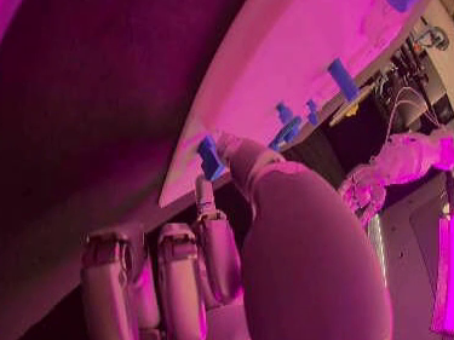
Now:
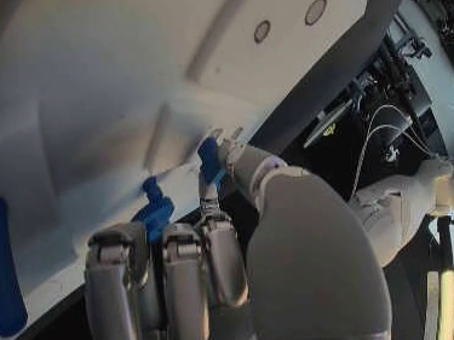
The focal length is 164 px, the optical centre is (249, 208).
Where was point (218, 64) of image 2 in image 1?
[356, 60]
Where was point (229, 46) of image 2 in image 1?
[361, 55]
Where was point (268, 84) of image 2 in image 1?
[356, 69]
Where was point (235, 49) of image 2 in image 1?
[361, 56]
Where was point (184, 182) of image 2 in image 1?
[307, 112]
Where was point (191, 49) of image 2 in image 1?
[354, 53]
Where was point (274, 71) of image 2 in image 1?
[360, 64]
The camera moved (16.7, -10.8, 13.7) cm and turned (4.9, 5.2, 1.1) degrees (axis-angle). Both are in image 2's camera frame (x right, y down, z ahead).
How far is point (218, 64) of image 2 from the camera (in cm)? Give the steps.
In image 1: (356, 60)
Lens distortion: too large to triangulate
Depth ≈ 8.0 cm
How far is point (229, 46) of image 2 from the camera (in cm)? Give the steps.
In image 1: (361, 55)
Lens distortion: too large to triangulate
Depth ≈ 7.4 cm
